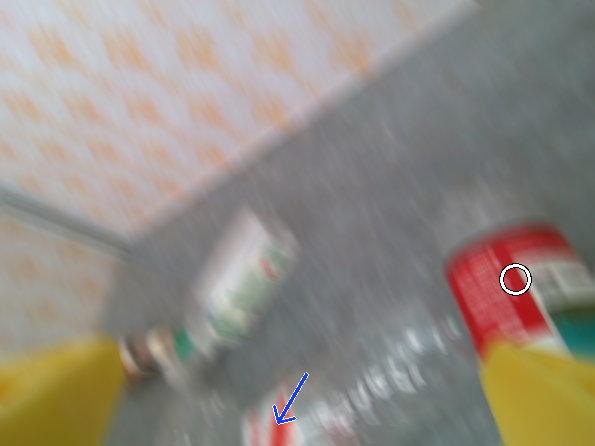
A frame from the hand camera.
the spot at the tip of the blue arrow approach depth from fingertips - 8.3 centimeters.
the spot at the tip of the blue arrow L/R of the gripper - Left.
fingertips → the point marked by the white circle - 13.3 centimeters.
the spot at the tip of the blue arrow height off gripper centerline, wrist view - Down 14.6 centimeters.
